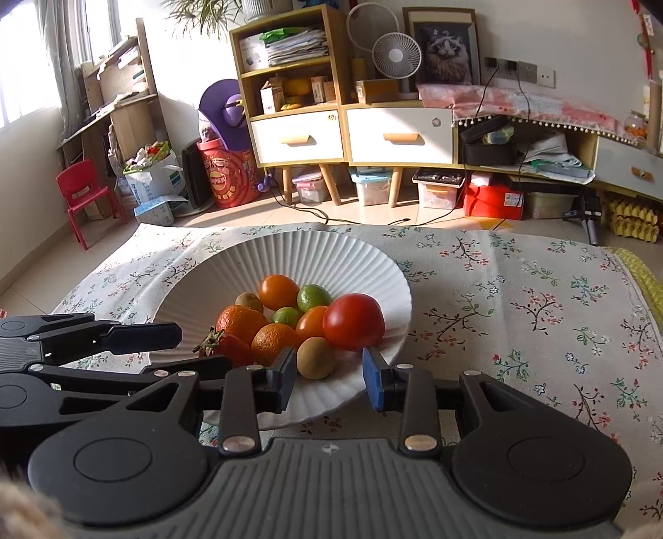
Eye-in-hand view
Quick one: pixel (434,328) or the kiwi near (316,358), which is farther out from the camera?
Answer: Pixel (434,328) sits farther back.
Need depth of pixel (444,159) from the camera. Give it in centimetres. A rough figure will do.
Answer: I'd say 93 centimetres.
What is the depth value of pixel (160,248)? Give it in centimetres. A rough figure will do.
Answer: It's roughly 43 centimetres from the lens.
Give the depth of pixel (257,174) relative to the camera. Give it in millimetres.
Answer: I'd say 1351 millimetres.
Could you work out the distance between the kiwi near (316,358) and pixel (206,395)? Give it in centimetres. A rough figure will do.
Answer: I'd say 10 centimetres.
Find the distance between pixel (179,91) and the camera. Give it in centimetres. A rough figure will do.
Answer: Roughly 131 centimetres from the viewpoint.
